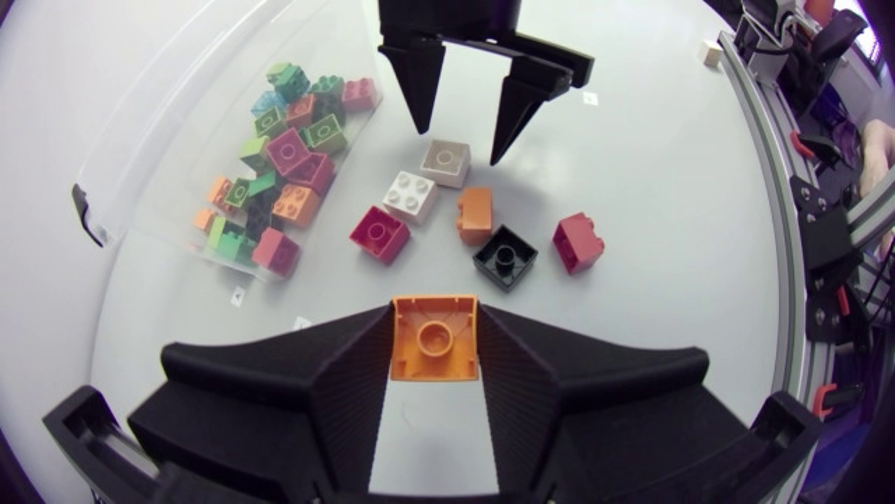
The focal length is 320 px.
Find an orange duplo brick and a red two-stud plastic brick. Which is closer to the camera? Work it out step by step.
Orange duplo brick: at (434, 352), depth ~ 10.6 cm
Red two-stud plastic brick: at (381, 233), depth ~ 23.8 cm
Comparison: 10.6 < 23.8
Closer: orange duplo brick
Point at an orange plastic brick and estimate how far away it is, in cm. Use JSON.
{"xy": [297, 205], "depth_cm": 23.9}
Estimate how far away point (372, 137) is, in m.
0.30
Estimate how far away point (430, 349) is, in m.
0.11
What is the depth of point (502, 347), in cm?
7.4
